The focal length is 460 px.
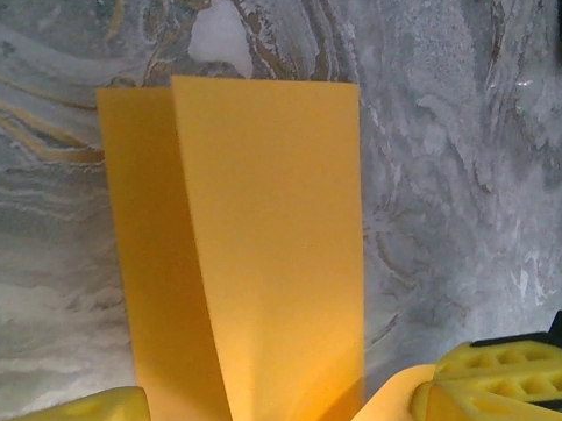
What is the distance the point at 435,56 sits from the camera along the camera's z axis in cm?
20.8

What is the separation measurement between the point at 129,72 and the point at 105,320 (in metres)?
0.057

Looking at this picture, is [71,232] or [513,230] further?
[513,230]

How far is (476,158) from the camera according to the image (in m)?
0.263

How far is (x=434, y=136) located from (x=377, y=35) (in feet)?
0.220

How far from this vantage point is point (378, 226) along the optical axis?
0.192m

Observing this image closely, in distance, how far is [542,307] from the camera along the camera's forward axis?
461 millimetres

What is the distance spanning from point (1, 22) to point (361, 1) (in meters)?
0.117

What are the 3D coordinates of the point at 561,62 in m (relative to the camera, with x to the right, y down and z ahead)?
(0.222, -0.117, 0.367)

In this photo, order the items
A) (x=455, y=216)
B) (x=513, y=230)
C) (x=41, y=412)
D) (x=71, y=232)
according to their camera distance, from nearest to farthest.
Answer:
(x=41, y=412)
(x=71, y=232)
(x=455, y=216)
(x=513, y=230)

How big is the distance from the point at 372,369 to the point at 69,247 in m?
0.155

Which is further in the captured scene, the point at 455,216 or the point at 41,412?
the point at 455,216

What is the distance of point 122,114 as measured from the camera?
3.83 inches

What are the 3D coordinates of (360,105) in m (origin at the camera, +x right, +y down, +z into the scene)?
(0.029, -0.038, 0.169)

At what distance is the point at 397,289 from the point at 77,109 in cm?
16.3

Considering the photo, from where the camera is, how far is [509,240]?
0.336 m

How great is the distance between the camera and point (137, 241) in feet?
0.336

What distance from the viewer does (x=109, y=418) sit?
73 mm

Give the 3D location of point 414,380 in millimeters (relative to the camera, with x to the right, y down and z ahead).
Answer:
(51, 65, 169)

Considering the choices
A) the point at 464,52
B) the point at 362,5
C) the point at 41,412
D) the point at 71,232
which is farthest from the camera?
the point at 464,52

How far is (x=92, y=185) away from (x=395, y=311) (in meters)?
0.158

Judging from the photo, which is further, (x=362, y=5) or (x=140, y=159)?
(x=362, y=5)

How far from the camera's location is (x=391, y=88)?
0.604 feet
